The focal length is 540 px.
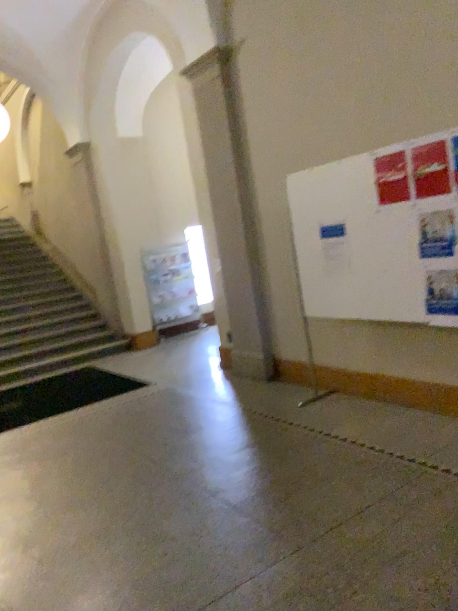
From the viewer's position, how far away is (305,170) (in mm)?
4427

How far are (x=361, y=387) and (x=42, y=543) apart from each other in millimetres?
2739

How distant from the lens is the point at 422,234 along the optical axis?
355 cm

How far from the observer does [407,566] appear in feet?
7.57

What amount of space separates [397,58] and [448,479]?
2.78 metres

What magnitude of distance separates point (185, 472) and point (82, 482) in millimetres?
693

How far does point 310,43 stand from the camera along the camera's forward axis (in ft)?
14.2

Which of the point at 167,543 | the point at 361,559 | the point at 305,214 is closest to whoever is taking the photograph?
the point at 361,559

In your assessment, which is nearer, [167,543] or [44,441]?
[167,543]

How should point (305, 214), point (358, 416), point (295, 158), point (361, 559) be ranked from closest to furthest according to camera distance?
point (361, 559) < point (358, 416) < point (305, 214) < point (295, 158)

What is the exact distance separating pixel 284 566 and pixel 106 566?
873mm

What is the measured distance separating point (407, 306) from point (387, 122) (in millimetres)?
1353

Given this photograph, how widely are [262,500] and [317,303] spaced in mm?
1941

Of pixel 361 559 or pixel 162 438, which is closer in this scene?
pixel 361 559

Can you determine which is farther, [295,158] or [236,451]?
[295,158]

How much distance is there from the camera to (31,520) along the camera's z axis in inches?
126

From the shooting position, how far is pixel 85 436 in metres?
4.50

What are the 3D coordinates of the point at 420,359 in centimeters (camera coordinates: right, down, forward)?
(144, 41, 410)

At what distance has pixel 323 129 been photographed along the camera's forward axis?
14.5 feet

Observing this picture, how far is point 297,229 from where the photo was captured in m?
4.60

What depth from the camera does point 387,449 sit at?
343 centimetres

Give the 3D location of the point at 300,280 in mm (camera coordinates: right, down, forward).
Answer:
(615, -216, 4678)

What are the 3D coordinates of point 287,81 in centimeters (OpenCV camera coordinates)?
(50, -194, 464)
